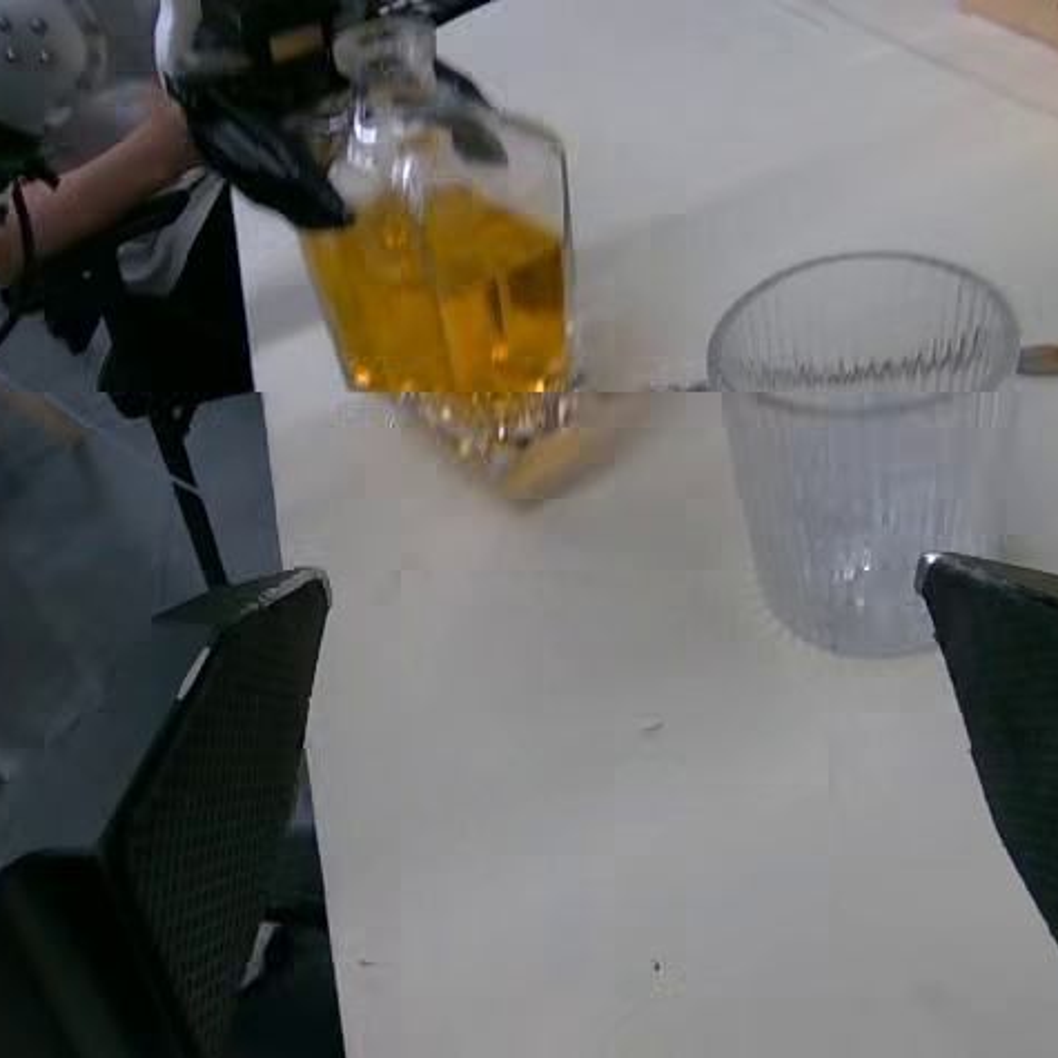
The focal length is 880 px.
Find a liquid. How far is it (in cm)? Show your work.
Pixel: (446, 301)
Endpoints: (328, 309), (564, 302)
Apparent size = sqrt((564 - 328)^2 + (309 - 302)^2) = 236 px
Real size: about 7.8 cm
Depth = focal length * real size / apparent size = 880 * 7.8 / 236 = 29.1 cm
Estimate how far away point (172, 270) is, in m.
1.025
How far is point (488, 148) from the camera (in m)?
0.263
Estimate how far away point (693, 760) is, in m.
0.241
